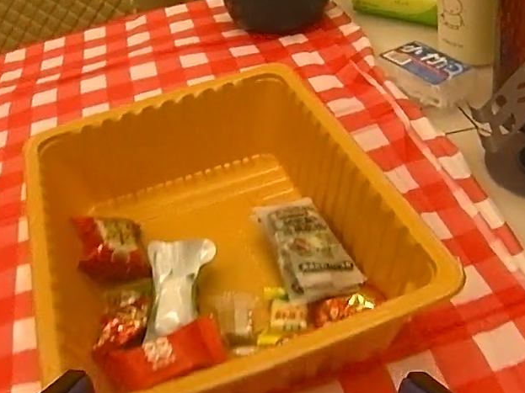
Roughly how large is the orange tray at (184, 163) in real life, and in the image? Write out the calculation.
Real size: about 21.1 cm
Opposite edges: (36, 300), (395, 188)
Size in the image = sqrt((395 - 36)^2 + (300 - 188)^2) = 376 px
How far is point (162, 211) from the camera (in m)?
0.47
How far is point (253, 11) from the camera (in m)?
0.66
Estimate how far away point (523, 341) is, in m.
0.33
